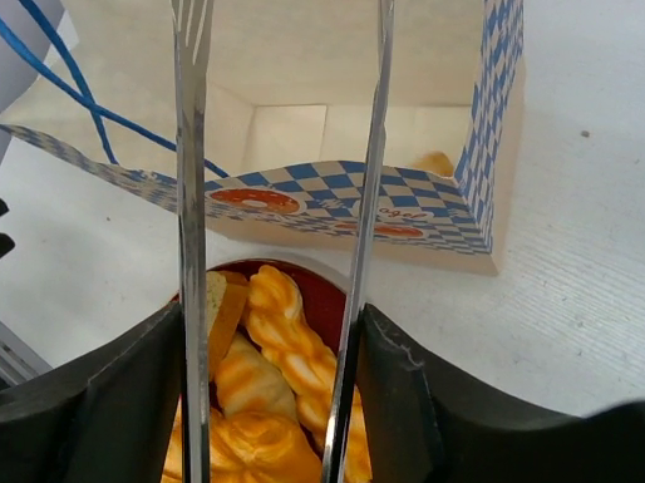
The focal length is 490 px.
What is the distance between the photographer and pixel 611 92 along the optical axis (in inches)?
16.64

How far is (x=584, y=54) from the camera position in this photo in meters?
0.435

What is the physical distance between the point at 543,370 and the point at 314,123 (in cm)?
31.7

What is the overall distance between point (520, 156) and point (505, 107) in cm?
17.9

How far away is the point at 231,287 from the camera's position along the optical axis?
0.470m

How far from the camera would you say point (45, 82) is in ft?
0.945

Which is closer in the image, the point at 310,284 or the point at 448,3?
the point at 448,3

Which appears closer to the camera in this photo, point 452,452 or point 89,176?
point 452,452

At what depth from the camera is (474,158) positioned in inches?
8.32

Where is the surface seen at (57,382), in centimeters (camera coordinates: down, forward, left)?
(2.5, 8.3, 4.7)

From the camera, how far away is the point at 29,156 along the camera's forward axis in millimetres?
698

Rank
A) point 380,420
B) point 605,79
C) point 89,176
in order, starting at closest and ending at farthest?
point 380,420
point 605,79
point 89,176

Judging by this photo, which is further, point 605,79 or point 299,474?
point 605,79

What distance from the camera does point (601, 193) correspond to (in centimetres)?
41.3

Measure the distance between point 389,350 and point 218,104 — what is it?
0.433 m

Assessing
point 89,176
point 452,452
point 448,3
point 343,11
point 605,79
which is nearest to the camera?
point 452,452

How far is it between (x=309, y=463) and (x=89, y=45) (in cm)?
33.9

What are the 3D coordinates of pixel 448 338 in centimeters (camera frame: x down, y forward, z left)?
(8.6, 44.0, -11.1)

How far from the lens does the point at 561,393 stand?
0.400 m

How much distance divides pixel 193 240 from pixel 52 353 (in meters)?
0.601

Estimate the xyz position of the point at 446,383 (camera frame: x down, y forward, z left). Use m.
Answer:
(0.025, 0.087, -0.022)

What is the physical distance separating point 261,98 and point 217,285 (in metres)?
0.199

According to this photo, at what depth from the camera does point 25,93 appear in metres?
0.285
